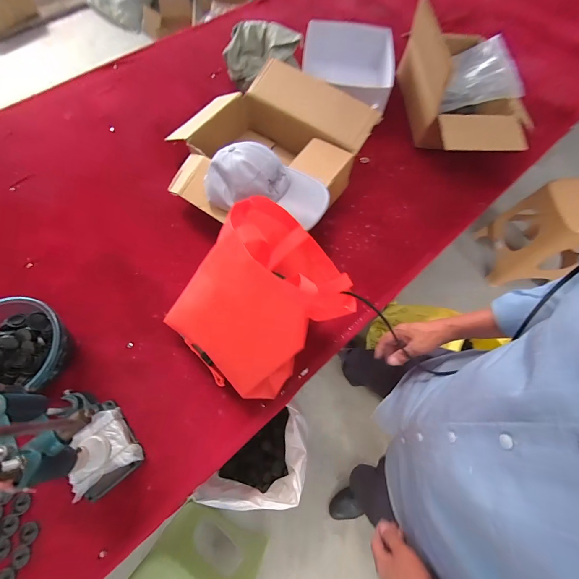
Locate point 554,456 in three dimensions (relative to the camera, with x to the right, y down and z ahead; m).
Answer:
(0.182, 0.115, 0.194)

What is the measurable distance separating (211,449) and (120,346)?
309 mm

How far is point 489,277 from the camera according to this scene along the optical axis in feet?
4.88

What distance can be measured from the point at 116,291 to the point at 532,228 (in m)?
2.04

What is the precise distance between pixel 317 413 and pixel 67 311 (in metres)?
1.01

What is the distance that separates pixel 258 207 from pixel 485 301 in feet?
5.12

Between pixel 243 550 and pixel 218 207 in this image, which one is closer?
pixel 218 207

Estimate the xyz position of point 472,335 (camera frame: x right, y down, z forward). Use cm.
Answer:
(31.9, 8.0, 49.4)

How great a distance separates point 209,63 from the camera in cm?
101.0

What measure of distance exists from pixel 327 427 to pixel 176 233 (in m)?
1.02

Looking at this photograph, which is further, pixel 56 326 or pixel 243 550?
pixel 243 550

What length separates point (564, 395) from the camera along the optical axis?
0.20 meters

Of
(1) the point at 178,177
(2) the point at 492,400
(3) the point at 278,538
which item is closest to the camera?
(2) the point at 492,400

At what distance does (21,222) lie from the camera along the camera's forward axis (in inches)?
29.53

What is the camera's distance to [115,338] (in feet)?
2.15

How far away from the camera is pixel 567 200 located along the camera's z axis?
1308 mm

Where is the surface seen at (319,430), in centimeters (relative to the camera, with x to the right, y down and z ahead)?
(13.0, 61.8, 123.9)

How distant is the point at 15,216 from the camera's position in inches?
29.77

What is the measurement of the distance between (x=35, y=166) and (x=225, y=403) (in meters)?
0.87

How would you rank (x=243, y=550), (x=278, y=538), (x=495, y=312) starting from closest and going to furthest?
1. (x=495, y=312)
2. (x=243, y=550)
3. (x=278, y=538)

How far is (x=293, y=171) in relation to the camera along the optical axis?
0.68m

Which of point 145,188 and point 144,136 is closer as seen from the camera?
point 145,188

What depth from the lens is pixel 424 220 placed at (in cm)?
81.1
